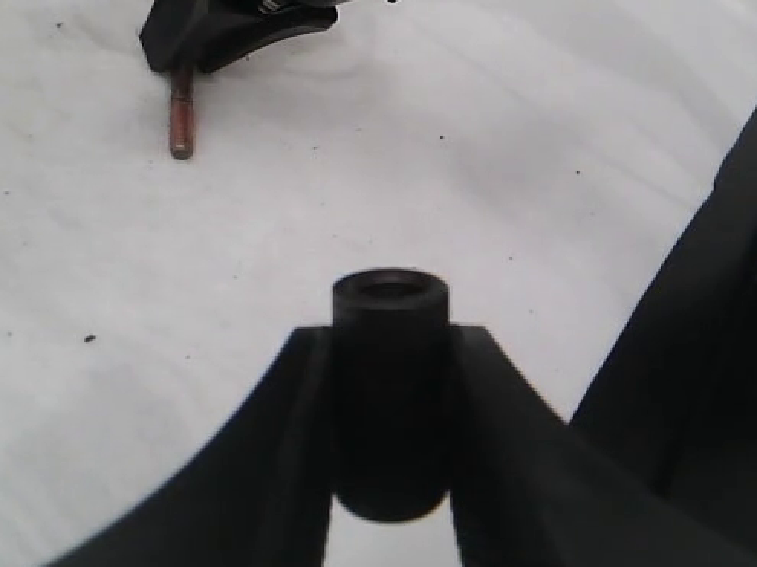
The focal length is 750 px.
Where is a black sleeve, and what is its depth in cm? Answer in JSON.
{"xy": [390, 396], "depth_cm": 10.3}
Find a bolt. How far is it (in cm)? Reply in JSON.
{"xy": [182, 126], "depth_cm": 31.2}
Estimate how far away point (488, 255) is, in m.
0.35
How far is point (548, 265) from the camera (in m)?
0.36
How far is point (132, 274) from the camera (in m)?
0.26
